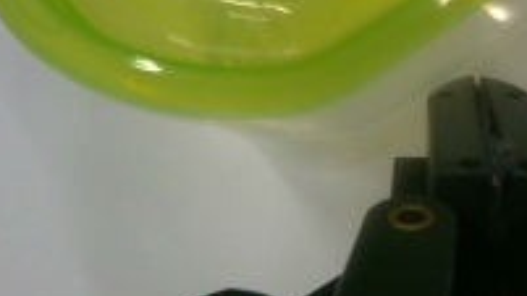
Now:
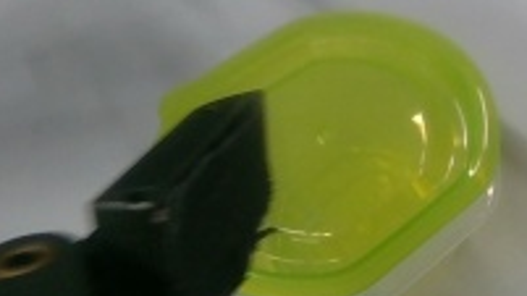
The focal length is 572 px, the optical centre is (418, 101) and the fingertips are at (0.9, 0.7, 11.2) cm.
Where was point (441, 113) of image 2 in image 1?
out of view
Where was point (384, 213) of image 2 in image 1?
out of view
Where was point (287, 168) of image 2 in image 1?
out of view
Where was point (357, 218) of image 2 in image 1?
out of view
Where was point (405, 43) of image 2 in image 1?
out of view
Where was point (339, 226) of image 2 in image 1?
[299, 0]
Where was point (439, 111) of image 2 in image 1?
out of view
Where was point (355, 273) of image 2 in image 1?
[326, 68]
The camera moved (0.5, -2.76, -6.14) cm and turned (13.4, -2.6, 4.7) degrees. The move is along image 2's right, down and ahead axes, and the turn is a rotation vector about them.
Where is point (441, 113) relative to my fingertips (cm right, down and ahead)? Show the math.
Same point in image 1: out of view, so can't triangulate
Estimated depth ≈ 17.5 cm
Right of the camera = (x − centre x) × depth ÷ focal length = (441 − 418) × 17.5 ÷ 572 = 0.7 cm
Down from the camera = (y − centre y) × depth ÷ focal length = (113 − 101) × 17.5 ÷ 572 = 0.4 cm
From the fingertips = (right, down, depth) − fingertips = (0.7, 0.4, 17.5) − (0.9, 0.7, 11.2) = (-0.2, -0.3, 6.3) cm
Between the fingers? no
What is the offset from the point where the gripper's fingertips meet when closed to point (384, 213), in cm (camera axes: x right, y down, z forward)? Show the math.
Same point in image 1: out of view, so can't triangulate
Estimated depth ≈ 16.1 cm
Right of the camera = (x − centre x) × depth ÷ focal length = (384 − 418) × 16.1 ÷ 572 = -1.0 cm
Down from the camera = (y − centre y) × depth ÷ focal length = (213 − 101) × 16.1 ÷ 572 = 3.2 cm
From the fingertips = (right, down, depth) − fingertips = (-1.0, 3.2, 16.1) − (0.9, 0.7, 11.2) = (-1.9, 2.5, 4.9) cm
Between the fingers? no
